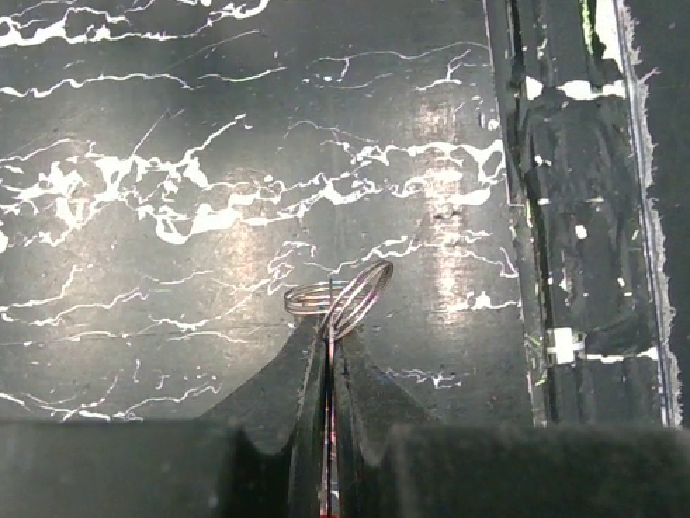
1. Compute the depth of point (478, 159) in camera coordinates. Measure in mm. Roughly is fine. Just the number.
339
2. Looking at this photo, what's the depth of point (165, 45) (mm)? Roughly is fine. Just the number.
342
3. Could you check if point (214, 159) is closer to the camera than 420 millimeters? True or false?
true
